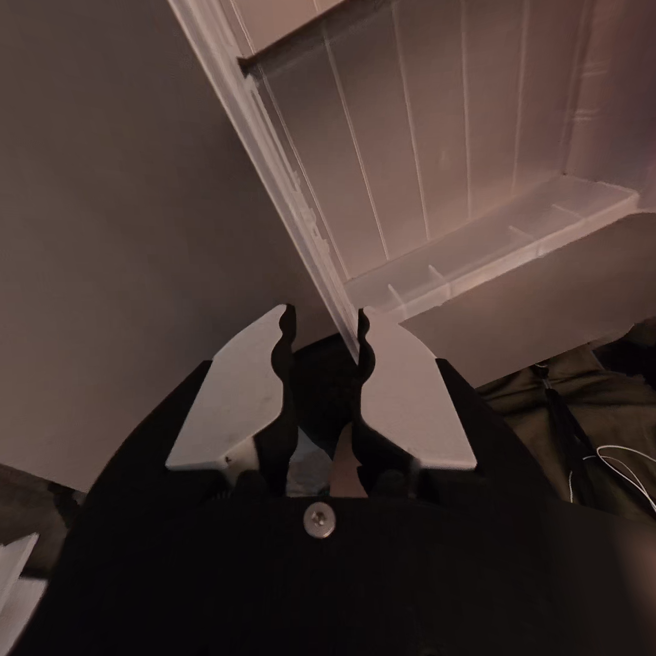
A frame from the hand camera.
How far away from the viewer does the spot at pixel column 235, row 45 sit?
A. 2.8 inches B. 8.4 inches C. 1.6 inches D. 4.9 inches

D.

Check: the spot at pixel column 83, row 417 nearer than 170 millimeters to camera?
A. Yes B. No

B.

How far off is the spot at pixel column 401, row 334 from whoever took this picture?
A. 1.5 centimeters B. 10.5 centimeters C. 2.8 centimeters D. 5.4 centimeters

B.

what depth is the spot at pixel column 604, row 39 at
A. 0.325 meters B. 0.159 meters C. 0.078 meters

B.

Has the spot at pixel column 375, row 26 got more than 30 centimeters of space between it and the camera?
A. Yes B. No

B.

